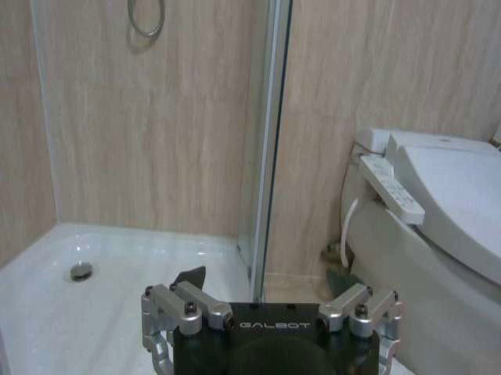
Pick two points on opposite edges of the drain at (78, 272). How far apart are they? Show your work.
Actual size ≈ 7.7 cm
Endpoints: (70, 272), (92, 272)
Size in the image = 92 − 70 = 22 px
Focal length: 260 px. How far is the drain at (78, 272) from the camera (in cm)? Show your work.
Distance from the camera = focal length × actual size / size in the image = 260 × 7.7 / 22 = 91.0 cm
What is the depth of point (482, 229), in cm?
61.6
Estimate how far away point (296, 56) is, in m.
1.03
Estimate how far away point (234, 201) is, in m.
1.13
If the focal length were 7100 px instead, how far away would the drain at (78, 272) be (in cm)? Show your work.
Distance from the camera = focal length × actual size / size in the image = 7100 × 7.7 / 22 = 2485.0 cm
